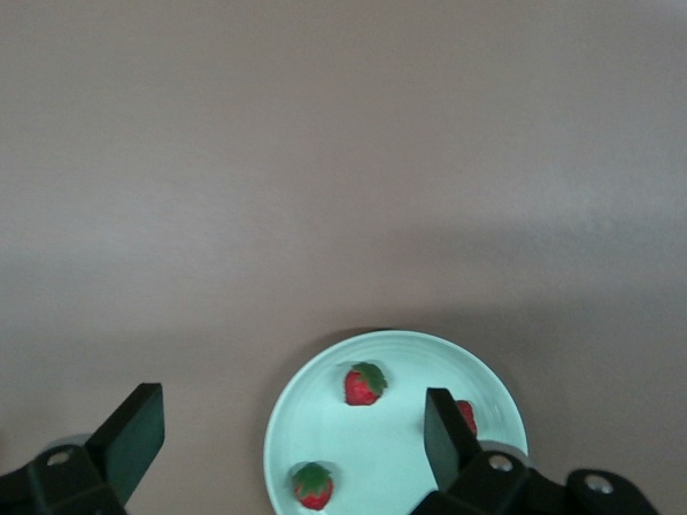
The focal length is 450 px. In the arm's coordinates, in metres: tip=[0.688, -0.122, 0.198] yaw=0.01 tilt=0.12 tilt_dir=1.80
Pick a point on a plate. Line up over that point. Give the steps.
Plate: pixel (331, 423)
Going straight down, the gripper lands at: (317, 326)
Gap right in the picture ≈ 0.010 m
Gap up in the picture ≈ -0.079 m
Picture right, in the arm's axes = (cos(yaw), sin(yaw)) = (cos(0.01), sin(0.01)) = (1.000, 0.010)
Picture up, in the arm's axes = (-sin(yaw), cos(yaw)) = (-0.010, 1.000)
Move = gap right × picture right + gap up × picture up = 0.010 × (1.000, 0.010) + (-0.079) × (-0.010, 1.000) = (0.011, -0.079) m
Goal = tip + move = (0.688, -0.122) + (0.011, -0.079) = (0.699, -0.201) m
Distance to move = √(0.011² + (-0.079)²) = 0.080 m
Lined up to begin with (within 0.02 m)? 0.080 ≥ 0.02, so no
